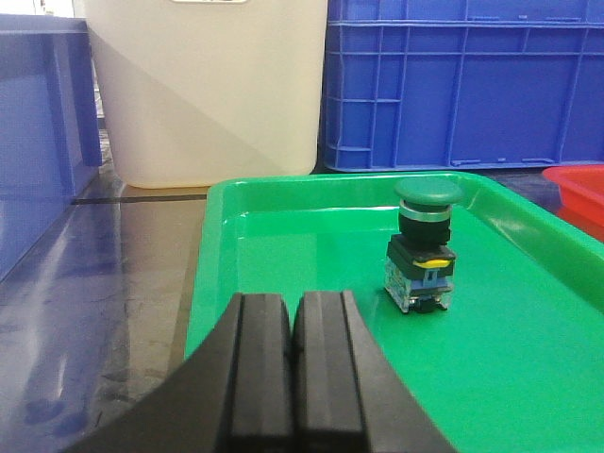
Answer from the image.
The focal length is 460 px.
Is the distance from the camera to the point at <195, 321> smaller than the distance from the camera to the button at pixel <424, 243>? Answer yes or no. Yes.
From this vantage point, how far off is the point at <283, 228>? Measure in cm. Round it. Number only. 40
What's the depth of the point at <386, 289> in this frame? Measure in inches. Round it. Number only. 12
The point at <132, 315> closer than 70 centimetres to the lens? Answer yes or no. Yes.
